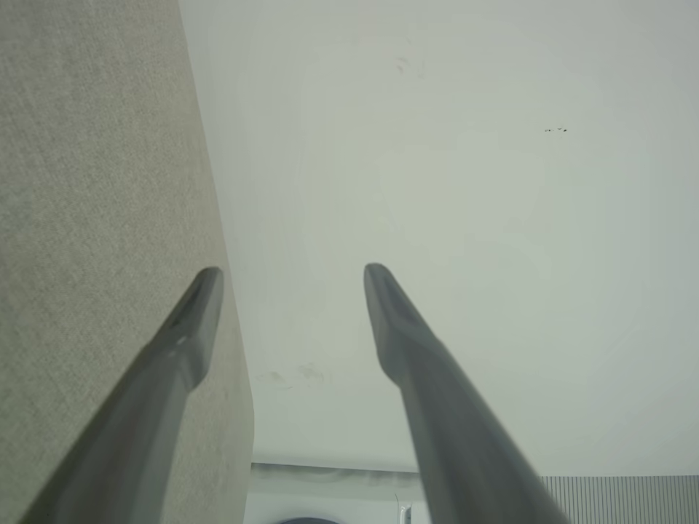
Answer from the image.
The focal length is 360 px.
- sensor-to-pixel <376, 198> distance (cm): 64
- sensor-to-pixel <343, 259> distance (cm): 72
- sensor-to-pixel <379, 60> distance (cm): 51
- sensor-to-pixel <22, 41> distance (cm): 12
